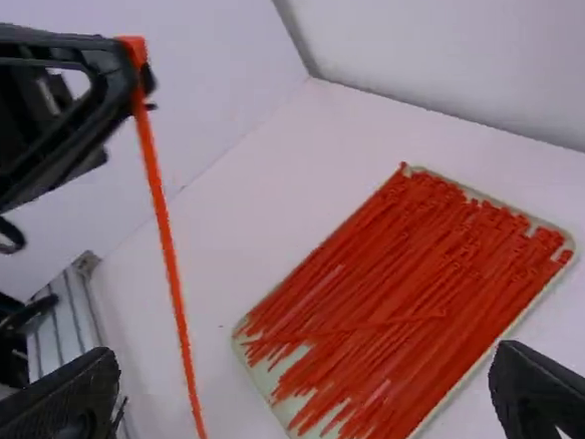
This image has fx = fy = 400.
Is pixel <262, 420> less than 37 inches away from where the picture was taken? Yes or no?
yes
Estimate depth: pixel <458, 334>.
16.0 inches
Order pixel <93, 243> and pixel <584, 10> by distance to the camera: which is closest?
pixel <584, 10>
